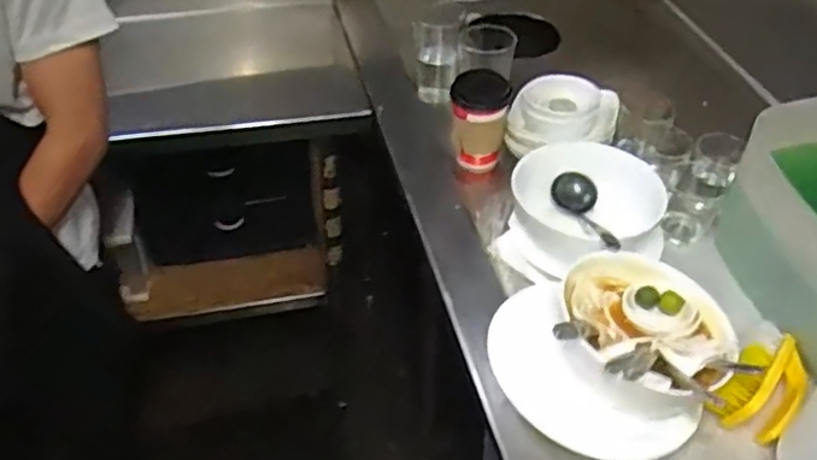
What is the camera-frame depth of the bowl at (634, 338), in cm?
73.4
